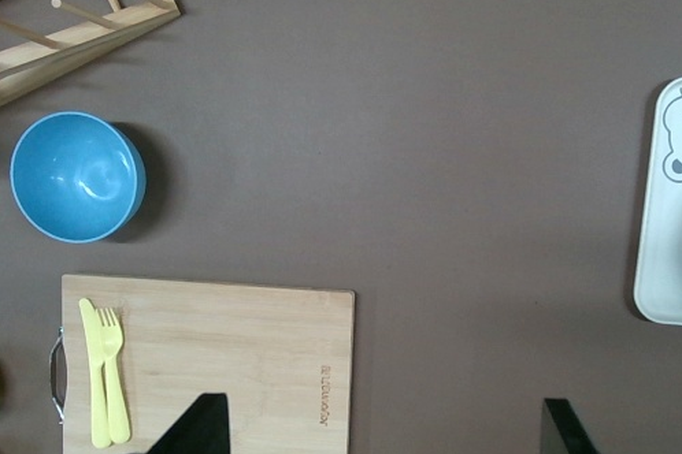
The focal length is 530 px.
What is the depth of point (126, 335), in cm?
59.2
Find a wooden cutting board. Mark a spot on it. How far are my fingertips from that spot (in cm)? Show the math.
Where the fingertips would meet: pixel (385, 427), depth: about 16.4 cm
Wooden cutting board: pixel (270, 348), depth: about 58.8 cm
Ahead = object depth - fingertip depth = 58.8 - 16.4 = 42.4 cm
Right of the fingertips: about -15.5 cm
Down from the fingertips: about 7.2 cm
Total distance = sqrt(ahead^2 + right^2 + down^2) = sqrt(42.4^2 + (-15.5)^2 + 7.2^2) = 45.7 cm
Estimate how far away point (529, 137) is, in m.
0.58
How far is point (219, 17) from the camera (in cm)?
57.6
